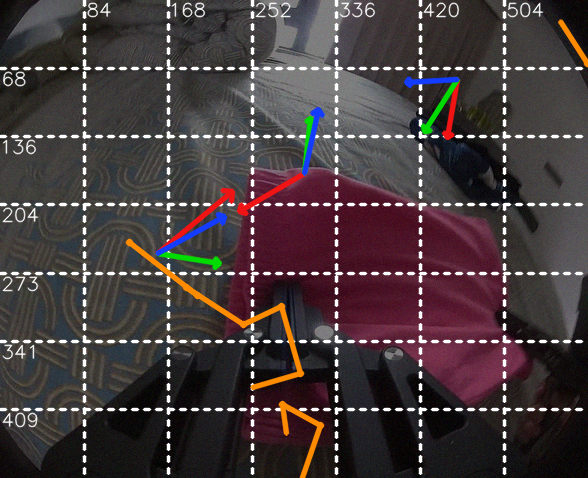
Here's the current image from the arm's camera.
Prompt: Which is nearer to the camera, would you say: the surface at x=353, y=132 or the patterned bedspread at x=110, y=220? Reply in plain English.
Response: The patterned bedspread at x=110, y=220.

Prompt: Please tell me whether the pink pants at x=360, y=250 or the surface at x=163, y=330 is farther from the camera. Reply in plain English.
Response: the pink pants at x=360, y=250

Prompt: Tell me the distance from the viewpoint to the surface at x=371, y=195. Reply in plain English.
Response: I'd say 14.5 centimeters.

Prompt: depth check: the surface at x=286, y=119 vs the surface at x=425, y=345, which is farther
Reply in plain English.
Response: Looks like the surface at x=286, y=119.

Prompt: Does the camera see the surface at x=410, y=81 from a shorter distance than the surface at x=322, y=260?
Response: No.

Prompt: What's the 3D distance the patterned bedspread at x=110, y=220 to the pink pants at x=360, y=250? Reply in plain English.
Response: Close to 17.5 centimeters.

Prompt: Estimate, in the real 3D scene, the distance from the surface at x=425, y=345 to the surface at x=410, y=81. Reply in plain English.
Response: Around 252.0 centimeters.

